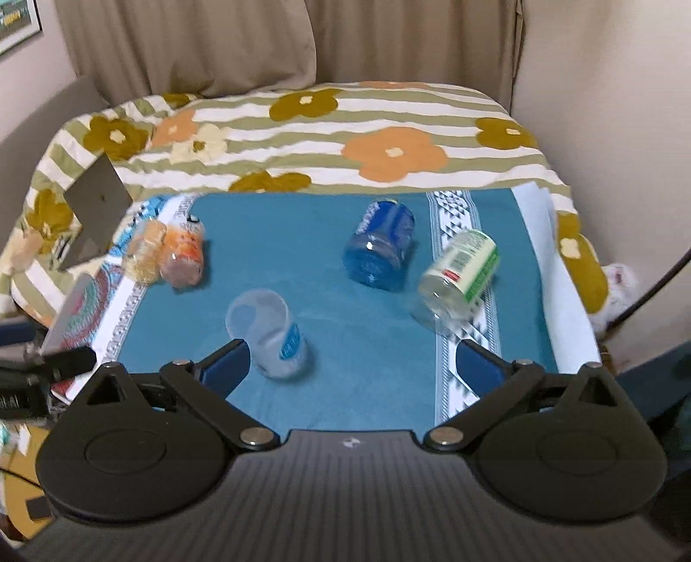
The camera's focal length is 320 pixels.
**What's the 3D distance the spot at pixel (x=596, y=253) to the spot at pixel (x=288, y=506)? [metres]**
1.048 meters

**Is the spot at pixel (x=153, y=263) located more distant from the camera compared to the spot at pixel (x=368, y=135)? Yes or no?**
no

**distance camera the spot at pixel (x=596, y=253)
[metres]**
0.761 meters

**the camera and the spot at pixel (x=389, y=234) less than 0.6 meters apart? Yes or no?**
yes

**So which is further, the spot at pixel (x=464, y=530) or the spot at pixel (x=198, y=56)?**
the spot at pixel (x=198, y=56)

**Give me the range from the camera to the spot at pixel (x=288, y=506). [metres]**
0.039 meters

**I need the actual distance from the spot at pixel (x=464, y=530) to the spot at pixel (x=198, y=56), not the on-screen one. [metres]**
1.793 meters

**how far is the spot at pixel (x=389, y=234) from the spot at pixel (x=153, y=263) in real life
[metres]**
0.318 meters

